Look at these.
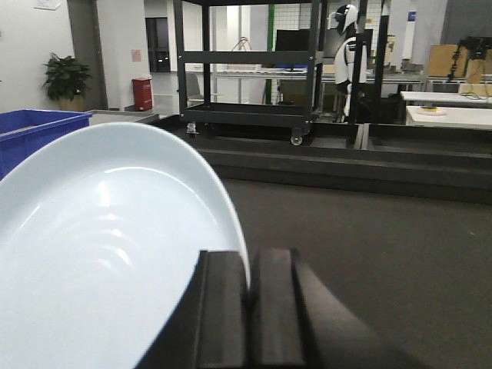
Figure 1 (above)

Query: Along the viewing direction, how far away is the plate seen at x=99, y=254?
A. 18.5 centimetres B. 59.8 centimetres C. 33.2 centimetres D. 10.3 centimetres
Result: A
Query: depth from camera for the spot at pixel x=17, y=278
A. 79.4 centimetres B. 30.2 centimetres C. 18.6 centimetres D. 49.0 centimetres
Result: C
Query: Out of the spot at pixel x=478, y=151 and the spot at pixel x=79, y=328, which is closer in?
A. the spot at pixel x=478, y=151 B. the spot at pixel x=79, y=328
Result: B
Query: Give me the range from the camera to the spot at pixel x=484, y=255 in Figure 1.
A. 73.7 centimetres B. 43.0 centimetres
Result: A
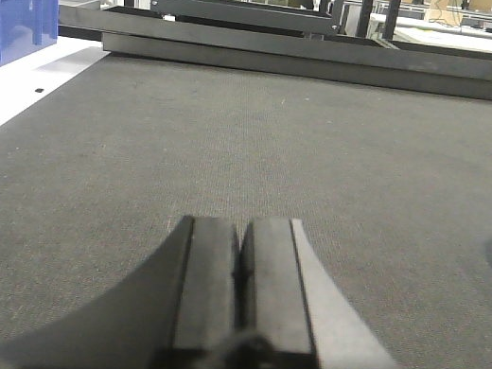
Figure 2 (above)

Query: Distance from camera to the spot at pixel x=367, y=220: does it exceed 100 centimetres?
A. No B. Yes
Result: A
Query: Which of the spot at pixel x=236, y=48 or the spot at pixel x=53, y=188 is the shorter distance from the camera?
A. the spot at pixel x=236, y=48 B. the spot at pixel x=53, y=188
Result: B
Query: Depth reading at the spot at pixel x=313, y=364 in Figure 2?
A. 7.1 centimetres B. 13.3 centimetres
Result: A
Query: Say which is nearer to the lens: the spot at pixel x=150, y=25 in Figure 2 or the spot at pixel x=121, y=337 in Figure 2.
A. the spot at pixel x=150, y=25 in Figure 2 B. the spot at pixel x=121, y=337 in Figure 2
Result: B
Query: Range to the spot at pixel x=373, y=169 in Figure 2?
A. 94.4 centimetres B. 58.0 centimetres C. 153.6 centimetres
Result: B
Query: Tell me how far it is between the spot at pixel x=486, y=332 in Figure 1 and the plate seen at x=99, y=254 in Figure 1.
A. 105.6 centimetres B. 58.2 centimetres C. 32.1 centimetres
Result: B
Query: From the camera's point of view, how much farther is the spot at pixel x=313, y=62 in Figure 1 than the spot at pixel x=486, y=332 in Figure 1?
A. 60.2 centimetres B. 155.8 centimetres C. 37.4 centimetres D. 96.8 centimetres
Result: D
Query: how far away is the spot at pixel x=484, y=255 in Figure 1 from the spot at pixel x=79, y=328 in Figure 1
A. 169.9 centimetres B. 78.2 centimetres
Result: B
